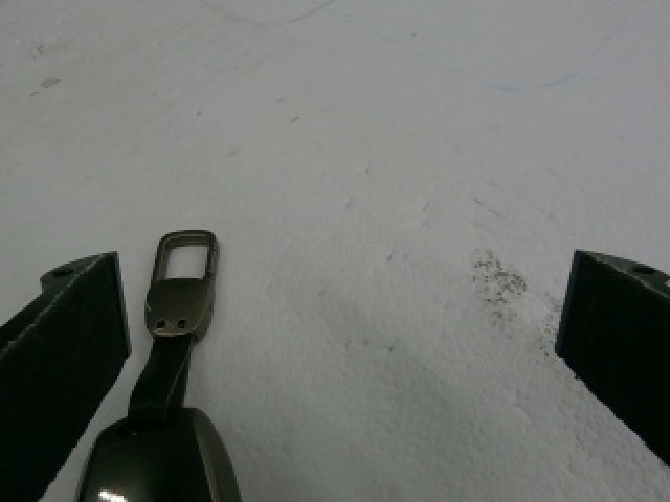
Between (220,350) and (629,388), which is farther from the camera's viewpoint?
(220,350)

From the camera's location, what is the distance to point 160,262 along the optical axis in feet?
0.500

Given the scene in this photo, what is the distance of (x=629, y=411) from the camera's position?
86 mm

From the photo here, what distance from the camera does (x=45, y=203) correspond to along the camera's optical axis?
6.69 inches

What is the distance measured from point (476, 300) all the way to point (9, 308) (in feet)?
0.516

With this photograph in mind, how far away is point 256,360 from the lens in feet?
0.457

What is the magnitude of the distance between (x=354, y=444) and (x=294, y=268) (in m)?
0.060

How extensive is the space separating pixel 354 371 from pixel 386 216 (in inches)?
2.40

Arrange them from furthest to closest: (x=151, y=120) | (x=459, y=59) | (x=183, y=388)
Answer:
1. (x=459, y=59)
2. (x=151, y=120)
3. (x=183, y=388)

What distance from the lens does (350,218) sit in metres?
0.171

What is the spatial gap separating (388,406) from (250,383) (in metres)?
0.041

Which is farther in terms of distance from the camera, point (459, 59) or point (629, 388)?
point (459, 59)

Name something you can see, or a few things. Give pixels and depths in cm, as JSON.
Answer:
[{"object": "grey metal clasp", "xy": [187, 283], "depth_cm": 14.5}, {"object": "dark key fob", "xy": [166, 463], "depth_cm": 10.3}]

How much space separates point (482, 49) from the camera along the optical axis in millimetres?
233

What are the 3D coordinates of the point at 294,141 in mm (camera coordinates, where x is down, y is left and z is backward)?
(-47, 18, -193)

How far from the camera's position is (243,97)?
208 millimetres

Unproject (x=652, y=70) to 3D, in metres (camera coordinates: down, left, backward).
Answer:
(-0.084, -0.147, -0.225)

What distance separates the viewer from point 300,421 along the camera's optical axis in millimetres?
130
